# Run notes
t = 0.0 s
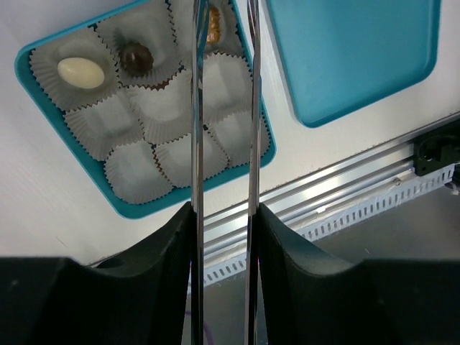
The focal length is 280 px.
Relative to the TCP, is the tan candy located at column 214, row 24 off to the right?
No
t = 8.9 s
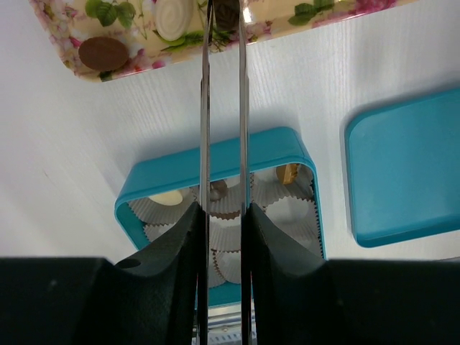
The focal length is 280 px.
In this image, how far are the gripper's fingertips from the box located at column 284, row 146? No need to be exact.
113 millimetres
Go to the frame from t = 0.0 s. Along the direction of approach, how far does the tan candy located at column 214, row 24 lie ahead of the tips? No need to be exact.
194 millimetres
